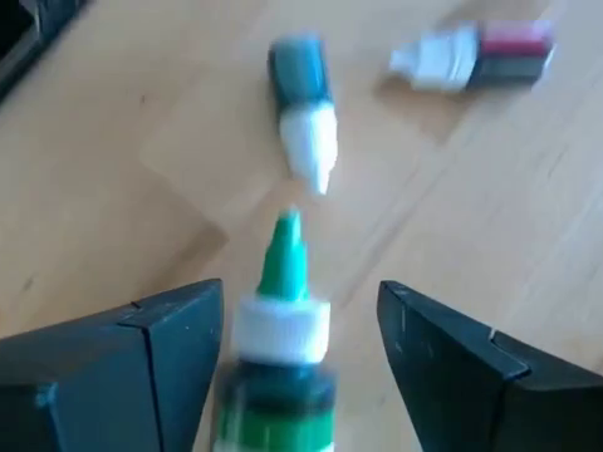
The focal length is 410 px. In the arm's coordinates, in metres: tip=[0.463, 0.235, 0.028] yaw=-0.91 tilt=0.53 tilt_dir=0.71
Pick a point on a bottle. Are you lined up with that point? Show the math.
Bottle: pixel (284, 339)
Going straight down, the gripper lands at: (305, 295)
Error right in the image ≈ -0.006 m
Error up in the image ≈ -0.011 m
Image right, in the arm's axes = (cos(yaw), sin(yaw)) = (cos(-0.91), sin(-0.91)) = (0.614, -0.790)
Image up, in the arm's axes = (-sin(yaw), cos(yaw)) = (0.790, 0.614)
Move = error right · image right + error up · image up = -0.006 · (0.614, -0.790) + (-0.011) · (0.790, 0.614) = (-0.012, -0.002) m
Target = tip + move = (0.463, 0.235) + (-0.012, -0.002) = (0.451, 0.233) m
Length of the move = √((-0.012)² + (-0.002)²) = 0.012 m
Lined up (within 0.02 m)? 0.012 < 0.02, so yes
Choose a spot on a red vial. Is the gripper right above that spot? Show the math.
Red vial: pixel (499, 57)
Going straight down, the gripper lands at: (305, 295)
Error right in the image ≈ 0.061 m
Error up in the image ≈ 0.073 m
Image right, in the arm's axes = (cos(yaw), sin(yaw)) = (cos(-0.91), sin(-0.91)) = (0.614, -0.790)
Image up, in the arm's axes = (-sin(yaw), cos(yaw)) = (0.790, 0.614)
Move = error right · image right + error up · image up = 0.061 · (0.614, -0.790) + 0.073 · (0.790, 0.614) = (0.095, -0.003) m
Target = tip + move = (0.463, 0.235) + (0.095, -0.003) = (0.558, 0.232) m
Length of the move = √(0.095² + (-0.003)²) = 0.095 m
Lined up (within 0.02 m)? 0.095 ≥ 0.02, so no
